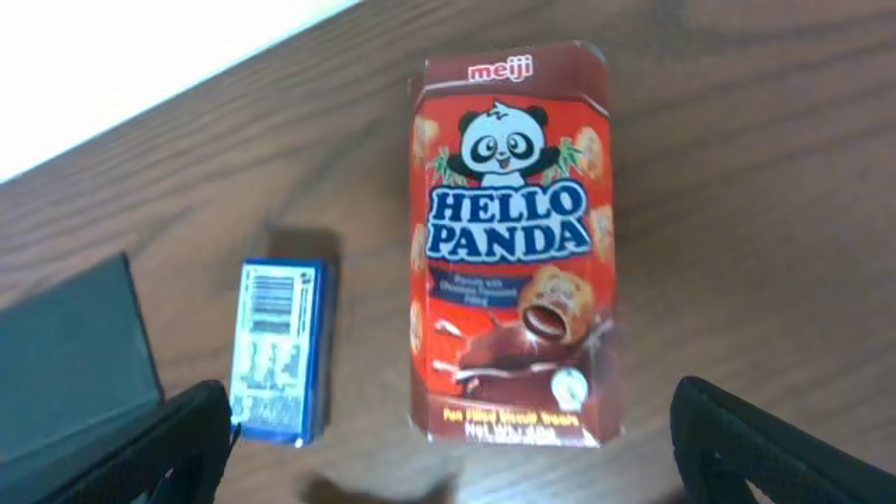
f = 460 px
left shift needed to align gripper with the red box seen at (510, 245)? no
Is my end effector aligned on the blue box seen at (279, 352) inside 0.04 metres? no
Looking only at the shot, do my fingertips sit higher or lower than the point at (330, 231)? lower
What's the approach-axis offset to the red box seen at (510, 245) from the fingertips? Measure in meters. approx. 0.074 metres
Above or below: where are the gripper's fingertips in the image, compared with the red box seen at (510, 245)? below
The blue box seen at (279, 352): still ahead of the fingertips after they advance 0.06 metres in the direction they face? yes
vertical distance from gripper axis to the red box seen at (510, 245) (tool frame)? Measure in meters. 0.006 metres up
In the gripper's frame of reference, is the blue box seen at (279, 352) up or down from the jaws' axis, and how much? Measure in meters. 0.047 metres down
